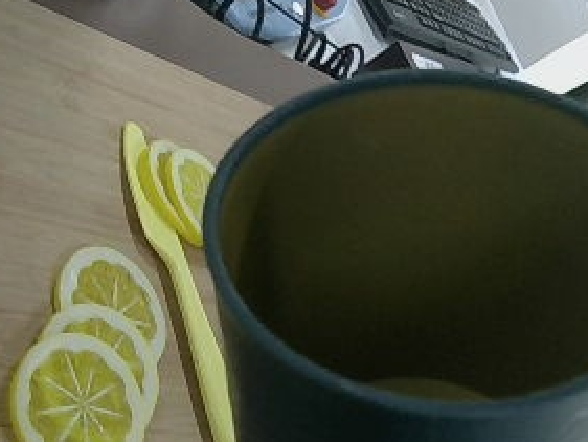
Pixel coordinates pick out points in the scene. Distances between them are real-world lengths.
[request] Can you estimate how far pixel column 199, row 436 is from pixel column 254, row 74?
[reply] 29.8 cm
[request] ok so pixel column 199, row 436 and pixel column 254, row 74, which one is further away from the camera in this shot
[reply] pixel column 254, row 74
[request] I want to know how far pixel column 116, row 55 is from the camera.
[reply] 51.8 cm
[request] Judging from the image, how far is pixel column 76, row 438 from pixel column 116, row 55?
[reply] 22.4 cm
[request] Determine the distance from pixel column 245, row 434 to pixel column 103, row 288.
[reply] 27.5 cm
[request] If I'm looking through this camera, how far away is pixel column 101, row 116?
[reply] 48.3 cm
